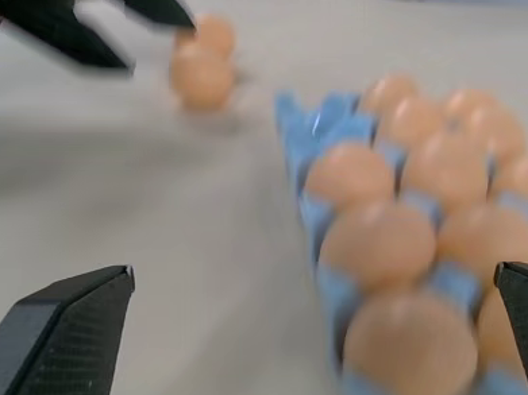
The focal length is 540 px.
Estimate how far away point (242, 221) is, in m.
0.270
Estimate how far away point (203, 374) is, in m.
0.189
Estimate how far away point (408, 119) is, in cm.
28.6
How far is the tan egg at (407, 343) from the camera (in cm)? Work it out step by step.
Actual size ≈ 4.0 cm
Opposite edges: (363, 306), (466, 391)
Size in the image = √((466 − 363)² + (391 − 306)²) = 134 px
Distance = focal length × actual size / size in the image = 540 × 4.0 / 134 = 16.1 cm
